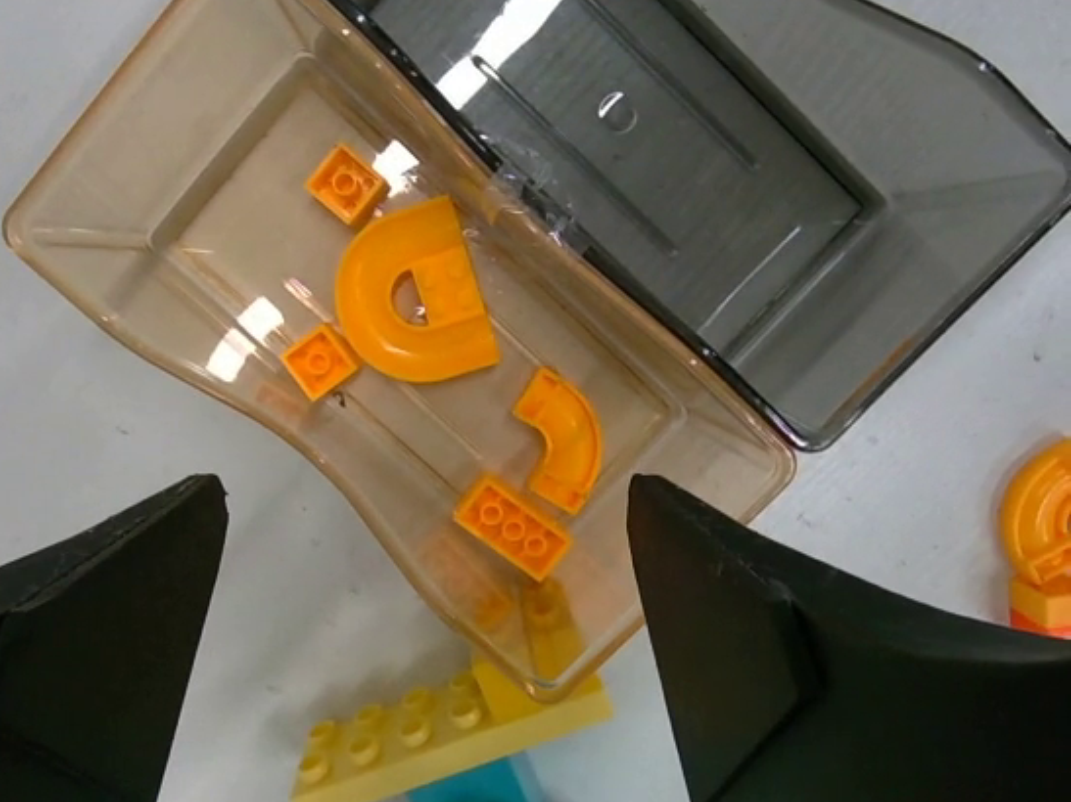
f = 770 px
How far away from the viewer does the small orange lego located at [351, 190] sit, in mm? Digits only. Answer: 203
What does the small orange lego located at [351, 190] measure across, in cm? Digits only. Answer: 2
